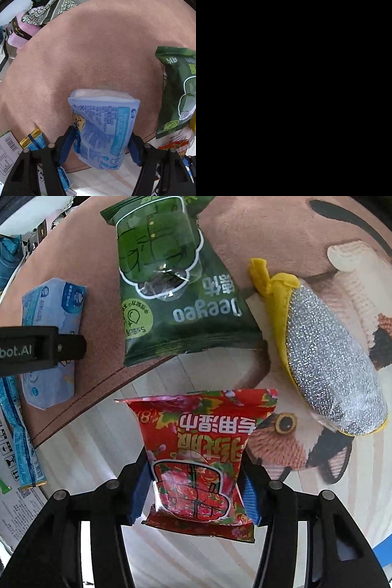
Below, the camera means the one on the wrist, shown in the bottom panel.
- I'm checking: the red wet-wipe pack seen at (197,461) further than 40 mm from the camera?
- Yes.
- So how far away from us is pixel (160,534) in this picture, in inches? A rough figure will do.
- 7 in.
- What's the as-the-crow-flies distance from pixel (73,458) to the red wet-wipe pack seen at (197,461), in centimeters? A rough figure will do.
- 16 cm.
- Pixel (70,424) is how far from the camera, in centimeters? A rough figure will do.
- 15 cm.
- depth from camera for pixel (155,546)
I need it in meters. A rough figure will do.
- 0.17 m.
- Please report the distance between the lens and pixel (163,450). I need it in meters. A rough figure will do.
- 0.09 m.
